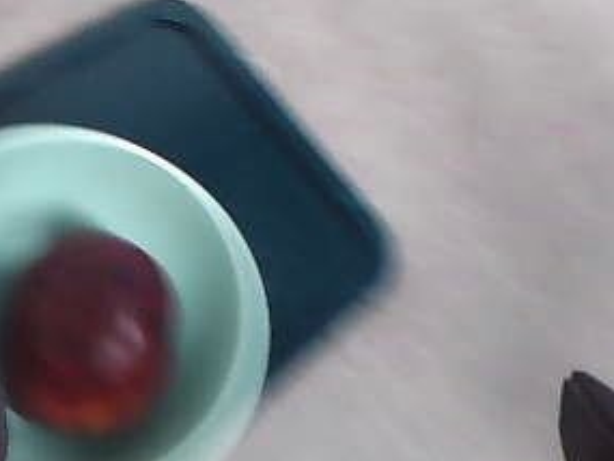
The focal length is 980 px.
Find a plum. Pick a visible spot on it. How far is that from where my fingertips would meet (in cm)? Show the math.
Where the fingertips would meet: at (295, 406), depth ≈ 12.3 cm
Plum: at (87, 311), depth ≈ 31.4 cm
Ahead = object depth − fingertip depth = 31.4 − 12.3 = 19.1 cm
Right of the fingertips ≈ -6.5 cm
Down from the fingertips ≈ 1.5 cm
Distance = √(ahead² + right² + down²) = √(19.1² + (-6.5)² + 1.5²) = 20.2 cm
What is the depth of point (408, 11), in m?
0.496
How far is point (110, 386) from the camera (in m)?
0.313
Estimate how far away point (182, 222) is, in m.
0.352
